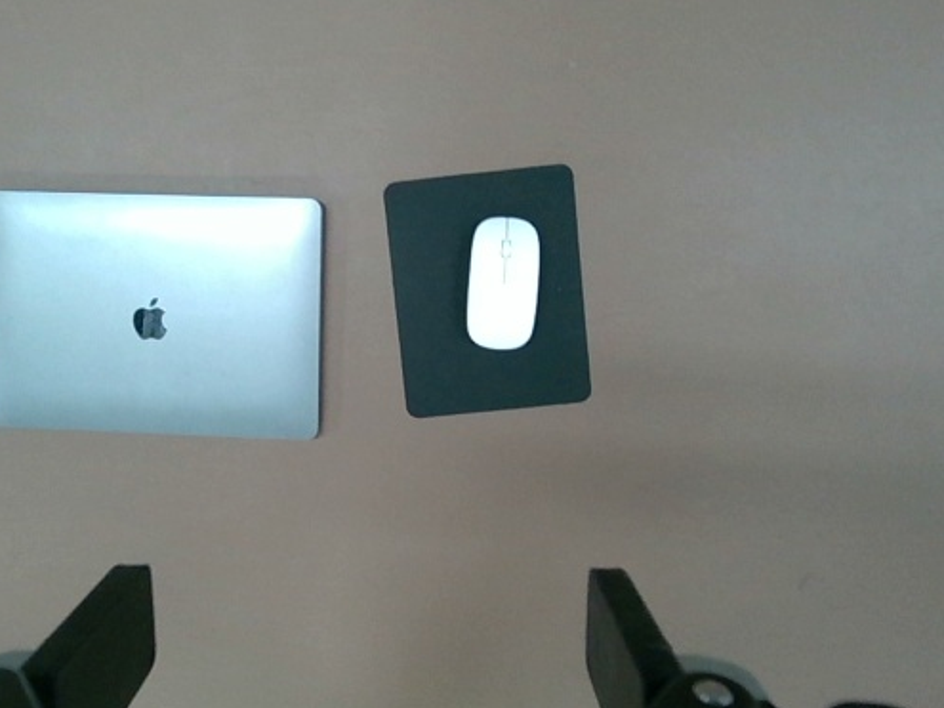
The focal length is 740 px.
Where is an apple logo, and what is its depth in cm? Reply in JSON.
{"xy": [149, 319], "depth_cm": 65.0}
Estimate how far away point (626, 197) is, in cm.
64.0
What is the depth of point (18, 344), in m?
0.658
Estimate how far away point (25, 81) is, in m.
0.642
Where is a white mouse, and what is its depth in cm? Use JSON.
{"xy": [506, 256], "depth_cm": 61.8}
